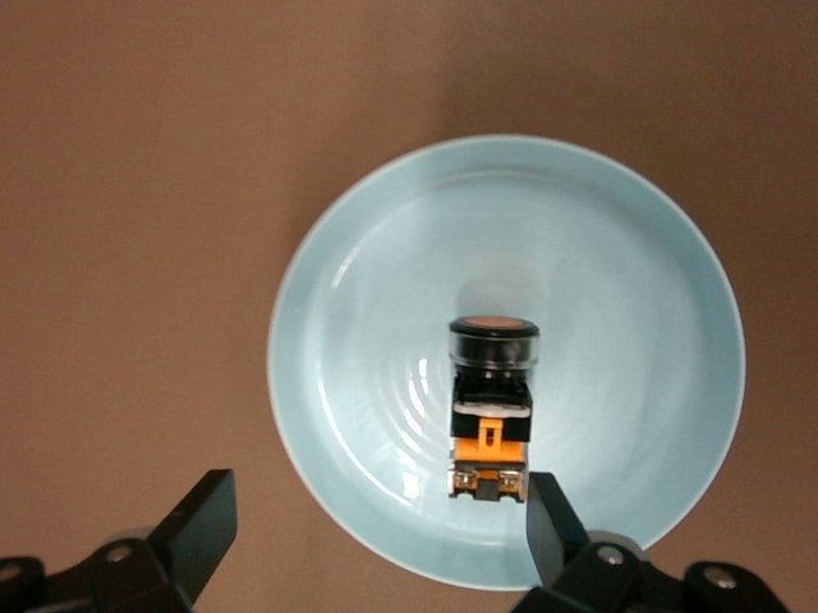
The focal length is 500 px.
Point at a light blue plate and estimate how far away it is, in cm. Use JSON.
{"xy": [538, 230], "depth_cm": 19.6}
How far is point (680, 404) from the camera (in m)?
0.197
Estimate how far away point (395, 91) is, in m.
0.202
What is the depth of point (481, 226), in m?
0.198
